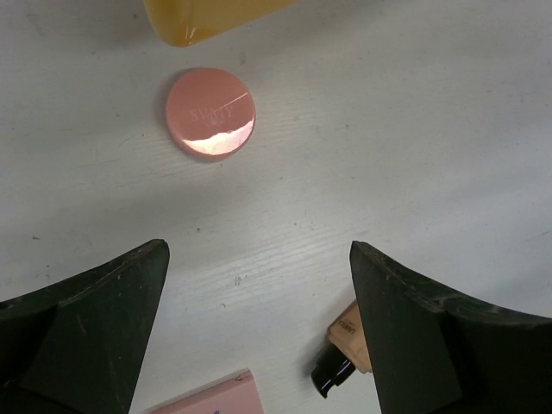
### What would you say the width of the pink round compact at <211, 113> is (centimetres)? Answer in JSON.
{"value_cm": 5.5}

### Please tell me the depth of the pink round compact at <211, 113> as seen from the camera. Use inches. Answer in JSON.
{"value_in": 8.1}

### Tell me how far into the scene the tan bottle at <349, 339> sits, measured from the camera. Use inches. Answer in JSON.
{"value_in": 9.2}

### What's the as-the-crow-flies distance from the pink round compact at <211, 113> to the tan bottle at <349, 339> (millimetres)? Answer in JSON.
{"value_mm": 177}

